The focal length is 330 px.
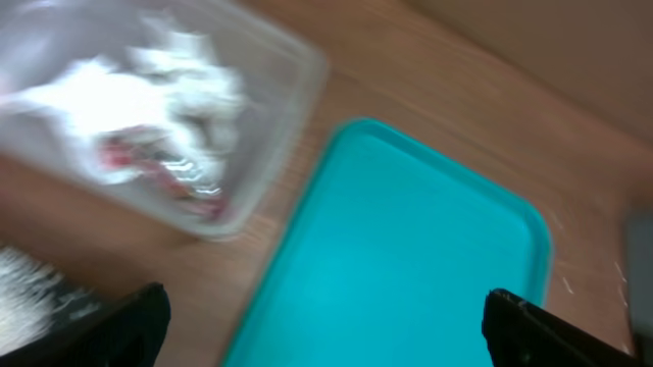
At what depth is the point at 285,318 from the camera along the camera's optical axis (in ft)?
1.045

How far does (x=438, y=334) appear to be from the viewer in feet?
1.171

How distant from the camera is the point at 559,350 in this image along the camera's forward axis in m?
0.066

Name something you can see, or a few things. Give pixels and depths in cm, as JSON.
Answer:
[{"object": "red wrapper", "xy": [153, 167], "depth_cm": 29.3}]

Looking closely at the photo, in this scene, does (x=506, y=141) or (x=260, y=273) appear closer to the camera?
(x=260, y=273)

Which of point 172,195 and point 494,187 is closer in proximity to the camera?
point 172,195

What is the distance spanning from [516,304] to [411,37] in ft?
1.511

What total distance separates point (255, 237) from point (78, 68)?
0.228 meters

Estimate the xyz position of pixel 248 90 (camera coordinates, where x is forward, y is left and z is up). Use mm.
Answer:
(370, 89, 106)

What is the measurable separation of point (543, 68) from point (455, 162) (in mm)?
235

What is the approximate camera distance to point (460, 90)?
0.465 m

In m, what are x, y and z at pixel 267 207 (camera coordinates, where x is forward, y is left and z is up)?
(0.345, 0.062, -0.024)

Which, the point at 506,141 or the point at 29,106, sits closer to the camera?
the point at 29,106

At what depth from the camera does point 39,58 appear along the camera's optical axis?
0.314 m

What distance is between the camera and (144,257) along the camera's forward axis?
0.301m

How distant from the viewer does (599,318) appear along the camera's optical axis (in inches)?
16.63

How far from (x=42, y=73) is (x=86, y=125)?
91 mm

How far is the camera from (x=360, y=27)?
44.7 cm
